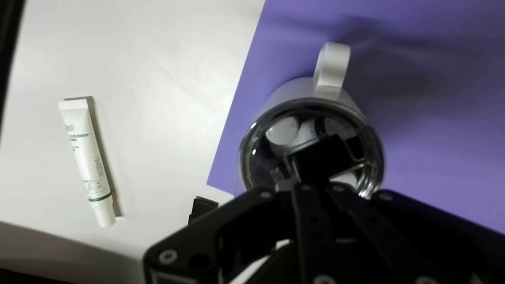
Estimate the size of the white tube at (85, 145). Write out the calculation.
Physical span: about 14.1 cm
Edges: (71, 100), (111, 224)
Span in the image = sqrt((111 - 71)^2 + (224 - 100)^2) = 130 px
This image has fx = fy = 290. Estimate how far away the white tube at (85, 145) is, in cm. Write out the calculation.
Depth = focal length * physical span / span in the image = 290 * 14.1 / 130 = 31.5 cm
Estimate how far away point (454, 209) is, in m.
0.267
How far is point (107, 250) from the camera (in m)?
0.364
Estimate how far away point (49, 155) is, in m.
0.327
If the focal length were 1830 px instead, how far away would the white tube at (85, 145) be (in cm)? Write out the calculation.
Depth = focal length * physical span / span in the image = 1830 * 14.1 / 130 = 198.5 cm
